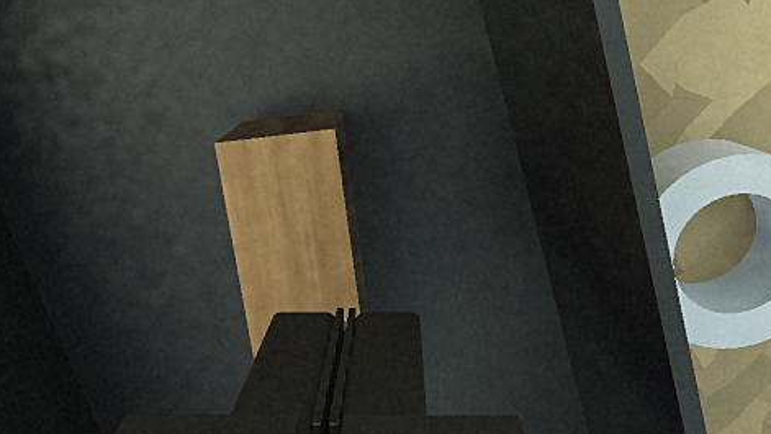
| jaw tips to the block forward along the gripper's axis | 2.8 cm |
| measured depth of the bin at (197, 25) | 16.0 cm |
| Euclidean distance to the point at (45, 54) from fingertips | 11.0 cm |
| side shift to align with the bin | 4.2 cm left |
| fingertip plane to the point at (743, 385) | 6.5 cm |
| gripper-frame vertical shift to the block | 1.6 cm up |
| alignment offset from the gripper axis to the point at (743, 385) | 11.2 cm right, 4.6 cm down |
